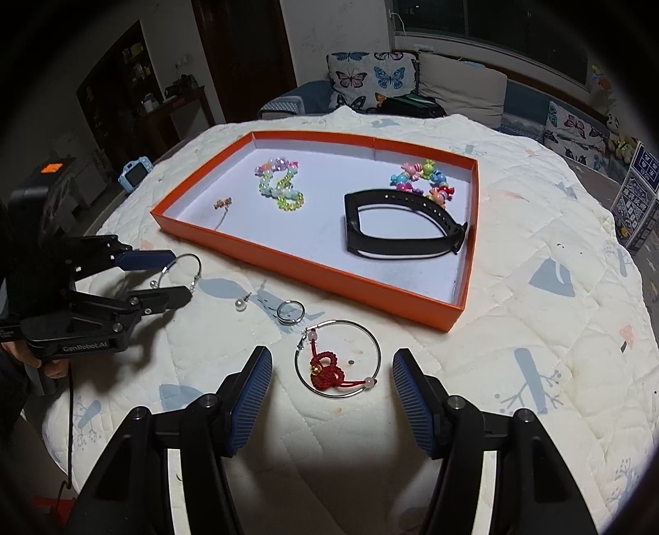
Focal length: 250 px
Q1. Judging by depth only, is the spot at (x=389, y=354) nearer to the viewer than the spot at (x=451, y=112)? True or false?
A1. True

Q2. How far would I have to move to get from the spot at (x=451, y=112) to the spot at (x=389, y=354) in a straight line?
A2. 173.4 cm

Q3. From the camera, how far is the spot at (x=280, y=500)?
A3. 9.2 cm

